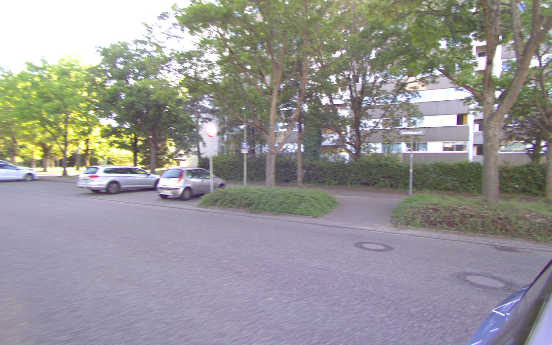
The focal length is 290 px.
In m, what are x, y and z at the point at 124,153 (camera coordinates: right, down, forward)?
(-20.44, -2.06, 39.41)

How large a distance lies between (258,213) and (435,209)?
5333mm

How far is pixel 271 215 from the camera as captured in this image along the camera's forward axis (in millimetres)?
9304

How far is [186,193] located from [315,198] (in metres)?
6.08

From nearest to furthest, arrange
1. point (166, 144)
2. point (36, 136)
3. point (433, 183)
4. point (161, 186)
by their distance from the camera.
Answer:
1. point (161, 186)
2. point (433, 183)
3. point (36, 136)
4. point (166, 144)

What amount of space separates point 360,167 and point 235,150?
10.6 meters

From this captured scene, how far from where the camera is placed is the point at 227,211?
1001 centimetres

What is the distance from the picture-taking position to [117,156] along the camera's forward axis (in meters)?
37.7

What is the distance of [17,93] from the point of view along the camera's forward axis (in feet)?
75.5

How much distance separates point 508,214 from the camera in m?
7.14

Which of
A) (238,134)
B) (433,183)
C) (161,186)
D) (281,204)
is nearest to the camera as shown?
(281,204)

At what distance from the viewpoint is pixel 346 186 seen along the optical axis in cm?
1808

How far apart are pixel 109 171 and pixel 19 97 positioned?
16.3 metres

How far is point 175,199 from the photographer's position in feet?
42.5

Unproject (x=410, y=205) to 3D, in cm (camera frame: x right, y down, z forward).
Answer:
(417, 105, 861)

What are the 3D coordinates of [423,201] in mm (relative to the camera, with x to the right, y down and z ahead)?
(4375, 915, 8290)

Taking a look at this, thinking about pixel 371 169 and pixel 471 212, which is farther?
pixel 371 169

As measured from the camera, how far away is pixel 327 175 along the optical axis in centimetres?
1919

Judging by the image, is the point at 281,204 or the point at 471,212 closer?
the point at 471,212

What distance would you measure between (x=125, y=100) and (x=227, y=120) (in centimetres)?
712

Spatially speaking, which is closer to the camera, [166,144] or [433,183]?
[433,183]

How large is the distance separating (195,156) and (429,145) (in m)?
35.5

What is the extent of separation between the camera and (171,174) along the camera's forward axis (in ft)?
42.4
